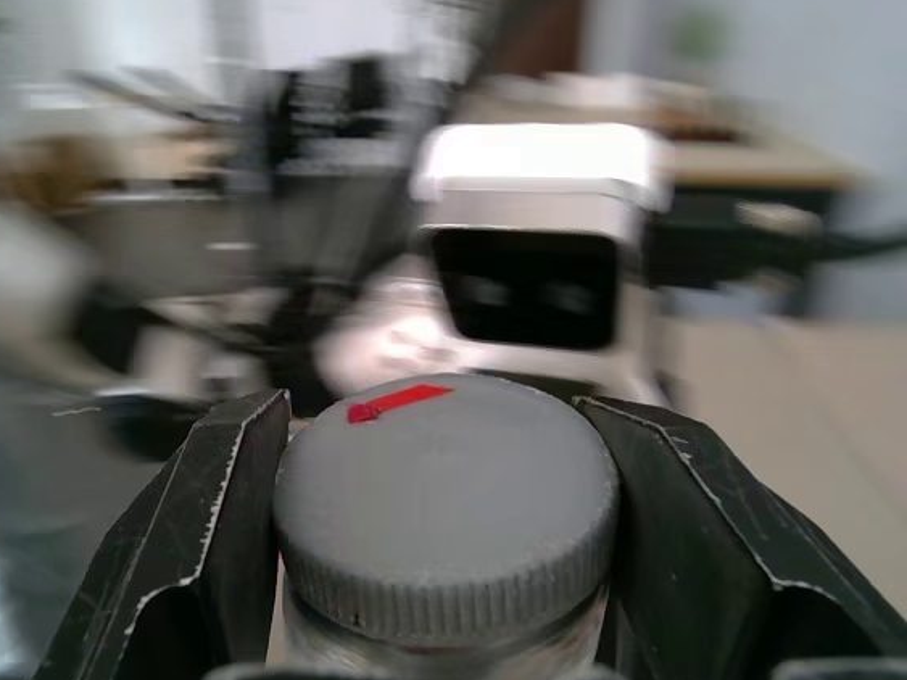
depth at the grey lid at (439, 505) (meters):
0.08
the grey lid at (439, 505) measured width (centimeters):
4
